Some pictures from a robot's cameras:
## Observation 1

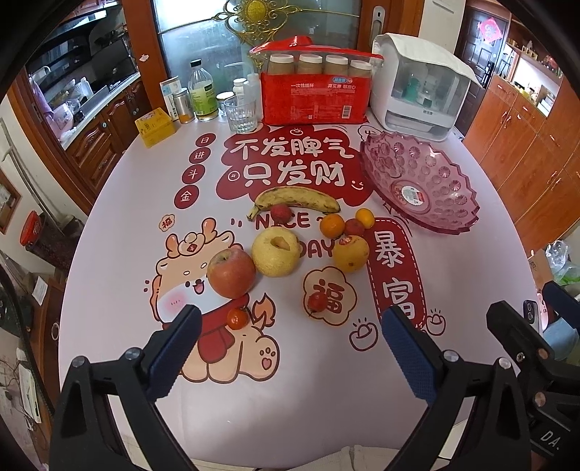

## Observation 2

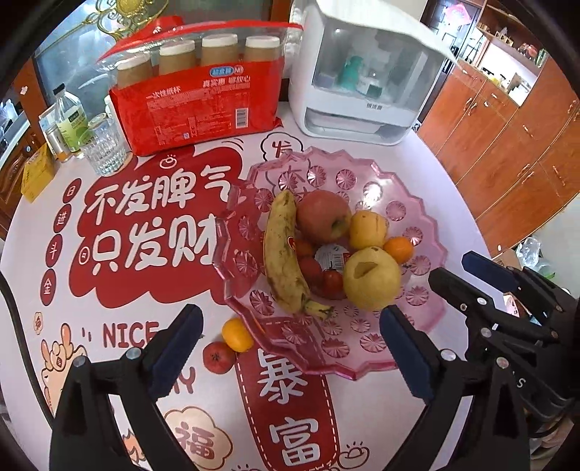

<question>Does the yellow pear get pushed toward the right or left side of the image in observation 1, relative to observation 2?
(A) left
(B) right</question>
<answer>(A)</answer>
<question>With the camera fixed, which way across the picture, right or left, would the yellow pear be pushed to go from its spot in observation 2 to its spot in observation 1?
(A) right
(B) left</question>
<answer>(B)</answer>
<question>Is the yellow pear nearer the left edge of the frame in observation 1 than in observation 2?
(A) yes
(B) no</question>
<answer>(A)</answer>
